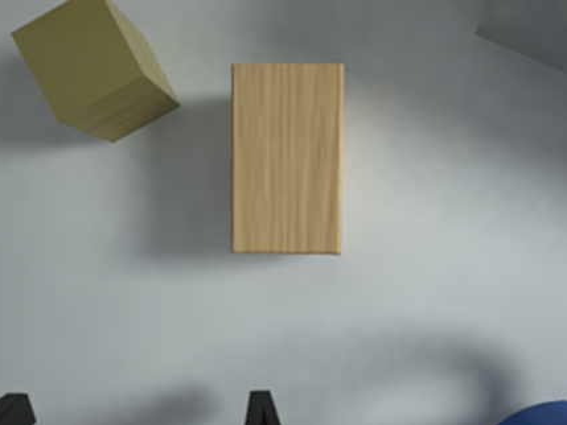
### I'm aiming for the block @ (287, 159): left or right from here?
right

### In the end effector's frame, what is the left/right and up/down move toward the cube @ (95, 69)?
0.5 centimeters left, then 9.7 centimeters up

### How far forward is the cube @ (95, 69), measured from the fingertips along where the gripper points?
2.2 centimeters

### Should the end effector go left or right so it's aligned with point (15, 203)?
left

